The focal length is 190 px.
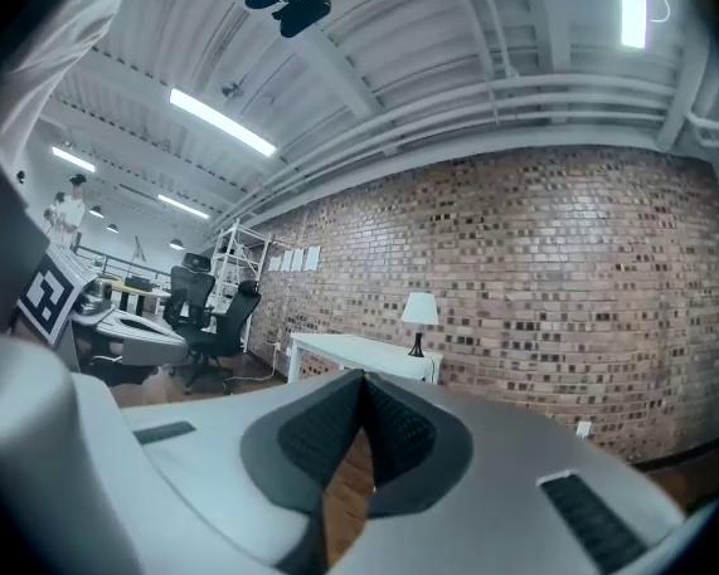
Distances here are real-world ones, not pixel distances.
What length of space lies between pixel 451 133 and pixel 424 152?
308 mm

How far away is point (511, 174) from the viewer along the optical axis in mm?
1001

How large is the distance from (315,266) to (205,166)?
2.876 meters

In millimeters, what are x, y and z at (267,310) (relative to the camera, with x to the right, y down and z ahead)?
(-1241, 319, 2421)

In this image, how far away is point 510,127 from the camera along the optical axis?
3.229ft

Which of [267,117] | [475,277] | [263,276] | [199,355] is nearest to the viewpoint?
[475,277]

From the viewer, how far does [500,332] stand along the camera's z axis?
949 millimetres

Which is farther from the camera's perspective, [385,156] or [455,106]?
[385,156]

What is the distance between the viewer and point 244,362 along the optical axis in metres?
2.144

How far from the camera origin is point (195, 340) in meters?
1.233

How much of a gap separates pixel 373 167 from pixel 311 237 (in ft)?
3.482

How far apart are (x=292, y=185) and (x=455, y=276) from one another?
2286 mm

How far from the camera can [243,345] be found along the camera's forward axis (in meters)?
2.549

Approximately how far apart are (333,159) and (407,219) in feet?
3.452

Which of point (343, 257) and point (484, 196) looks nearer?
point (484, 196)

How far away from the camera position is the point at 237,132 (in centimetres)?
119.6

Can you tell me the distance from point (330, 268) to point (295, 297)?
1.928 ft

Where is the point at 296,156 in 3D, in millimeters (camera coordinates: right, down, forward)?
(-872, -1774, 2166)

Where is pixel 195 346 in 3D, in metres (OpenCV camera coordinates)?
(-1.292, 0.492, 1.209)

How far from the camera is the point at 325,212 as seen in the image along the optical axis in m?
2.114

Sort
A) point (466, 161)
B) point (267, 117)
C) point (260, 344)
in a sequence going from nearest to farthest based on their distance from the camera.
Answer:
point (466, 161) < point (267, 117) < point (260, 344)

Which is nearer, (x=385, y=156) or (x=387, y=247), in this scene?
(x=387, y=247)

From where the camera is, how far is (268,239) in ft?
8.874
